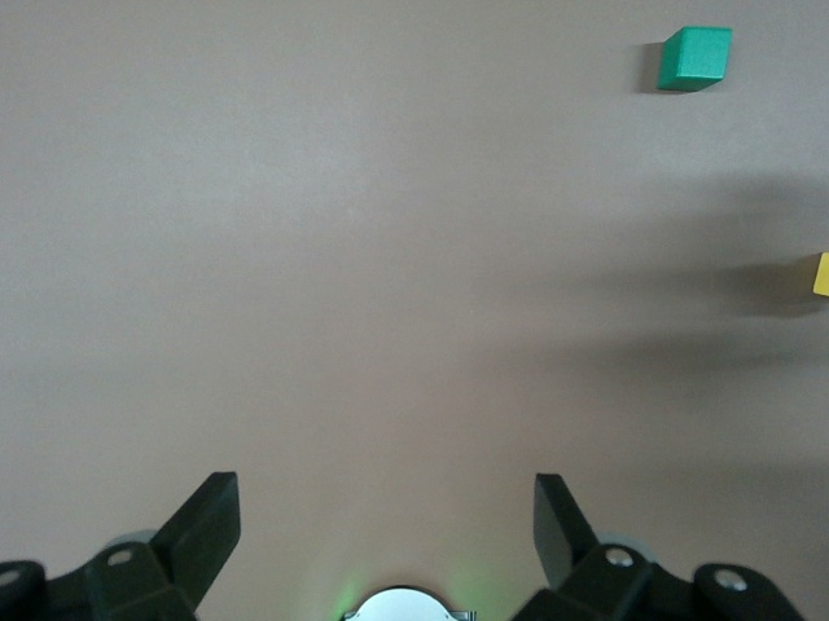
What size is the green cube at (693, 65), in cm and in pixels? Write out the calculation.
Physical size ≈ 6.4 cm
Opposite edges: (692, 91), (696, 27)
Size in the image = sqrt((696 - 692)^2 + (91 - 27)^2) = 64 px
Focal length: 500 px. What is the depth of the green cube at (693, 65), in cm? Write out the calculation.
Distance from the camera = focal length * physical size / size in the image = 500 * 6.4 / 64 = 50.0 cm
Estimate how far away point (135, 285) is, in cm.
64.8
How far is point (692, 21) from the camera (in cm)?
55.1
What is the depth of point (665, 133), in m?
0.576
